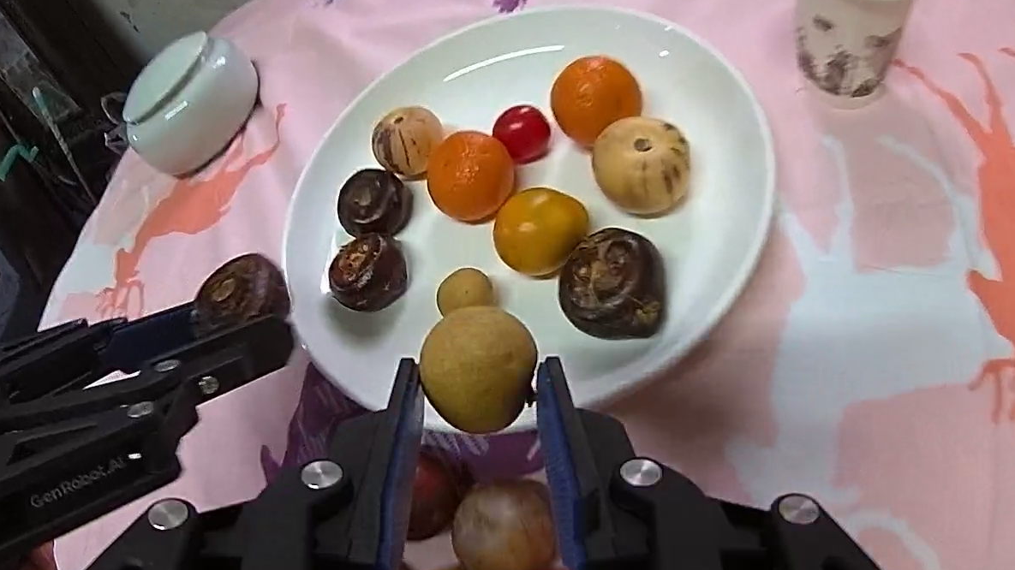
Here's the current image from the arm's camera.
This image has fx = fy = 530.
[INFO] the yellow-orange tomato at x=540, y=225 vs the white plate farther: white plate
